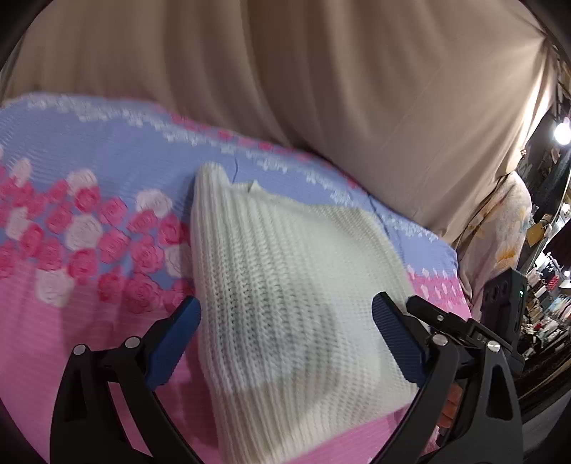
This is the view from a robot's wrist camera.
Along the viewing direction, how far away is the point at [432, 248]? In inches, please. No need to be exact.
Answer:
22
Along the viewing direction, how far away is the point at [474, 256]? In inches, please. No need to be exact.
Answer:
24
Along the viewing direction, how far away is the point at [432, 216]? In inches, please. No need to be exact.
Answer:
24
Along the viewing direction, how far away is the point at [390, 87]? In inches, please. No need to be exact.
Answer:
12
